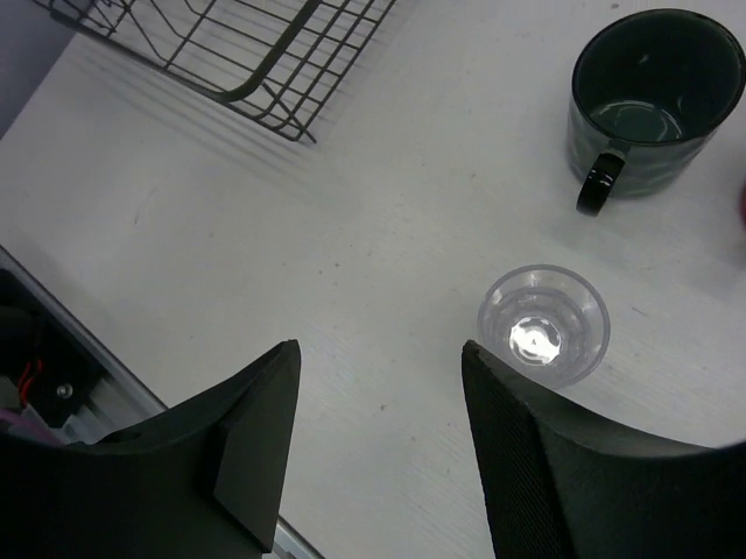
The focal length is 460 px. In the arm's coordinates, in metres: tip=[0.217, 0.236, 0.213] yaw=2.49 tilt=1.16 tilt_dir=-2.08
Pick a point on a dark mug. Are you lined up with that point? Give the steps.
Dark mug: at (659, 78)
Where the gripper would land if lowered straight down: (462, 380)
Offset right in the picture ≈ 0.145 m
Offset up in the picture ≈ 0.194 m
Picture right, in the arm's axes = (cos(yaw), sin(yaw)) = (cos(2.49), sin(2.49)) = (-0.795, 0.606)
Picture up, in the arm's axes = (-sin(yaw), cos(yaw)) = (-0.606, -0.795)
Move = offset right · picture right + offset up · picture up = 0.145 · (-0.795, 0.606) + 0.194 · (-0.606, -0.795) = (-0.233, -0.066) m
New position = tip + move = (0.217, 0.236) + (-0.233, -0.066) = (-0.016, 0.170) m
Distance to move = √((-0.233)² + (-0.066)²) = 0.242 m
Lined up (within 0.02 m)? 0.242 ≥ 0.02, so no
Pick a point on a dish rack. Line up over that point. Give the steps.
Dish rack: at (268, 58)
Where the gripper would land if lowered straight down: (462, 380)
Offset right in the picture ≈ -0.109 m
Offset up in the picture ≈ 0.214 m
Picture right, in the arm's axes = (cos(yaw), sin(yaw)) = (cos(2.49), sin(2.49)) = (-0.795, 0.606)
Picture up, in the arm's axes = (-sin(yaw), cos(yaw)) = (-0.606, -0.795)
Move = offset right · picture right + offset up · picture up = -0.109 · (-0.795, 0.606) + 0.214 · (-0.606, -0.795) = (-0.043, -0.236) m
New position = tip + move = (0.217, 0.236) + (-0.043, -0.236) = (0.174, 0.000) m
Distance to move = √((-0.043)² + (-0.236)²) = 0.240 m
Lined up before the move (within 0.02 m)? 0.240 ≥ 0.02, so no
